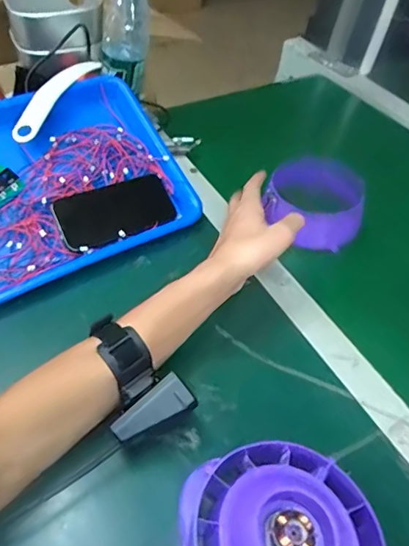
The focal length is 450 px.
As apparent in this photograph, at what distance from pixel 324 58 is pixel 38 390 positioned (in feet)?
2.82

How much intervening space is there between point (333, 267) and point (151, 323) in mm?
883

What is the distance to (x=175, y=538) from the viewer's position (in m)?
0.35

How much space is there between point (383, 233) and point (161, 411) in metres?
0.90

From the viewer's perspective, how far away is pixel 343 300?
1203 mm

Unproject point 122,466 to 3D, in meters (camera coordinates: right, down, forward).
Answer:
(-0.071, 0.165, 0.388)

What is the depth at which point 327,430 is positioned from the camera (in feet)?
1.42

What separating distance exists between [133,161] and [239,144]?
455mm

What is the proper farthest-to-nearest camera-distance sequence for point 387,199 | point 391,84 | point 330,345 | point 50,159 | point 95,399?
point 387,199 → point 391,84 → point 50,159 → point 330,345 → point 95,399

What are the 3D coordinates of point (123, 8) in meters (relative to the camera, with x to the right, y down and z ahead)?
(-0.106, -0.347, 0.567)

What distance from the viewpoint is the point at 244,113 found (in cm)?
93.2

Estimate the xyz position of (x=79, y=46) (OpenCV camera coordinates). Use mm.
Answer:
(-188, -341, 647)

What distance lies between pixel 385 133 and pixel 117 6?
0.66 m

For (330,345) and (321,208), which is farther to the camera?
(321,208)

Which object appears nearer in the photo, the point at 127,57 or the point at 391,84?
the point at 127,57

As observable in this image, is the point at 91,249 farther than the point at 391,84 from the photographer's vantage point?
No

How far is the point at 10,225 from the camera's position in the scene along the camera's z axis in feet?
1.62

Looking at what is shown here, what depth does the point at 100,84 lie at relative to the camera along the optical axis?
599mm

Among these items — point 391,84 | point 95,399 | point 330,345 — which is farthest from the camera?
point 391,84

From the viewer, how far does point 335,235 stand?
0.57 metres

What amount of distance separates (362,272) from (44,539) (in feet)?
3.25

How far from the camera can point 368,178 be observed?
1070 mm

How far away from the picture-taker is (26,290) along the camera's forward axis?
0.47m
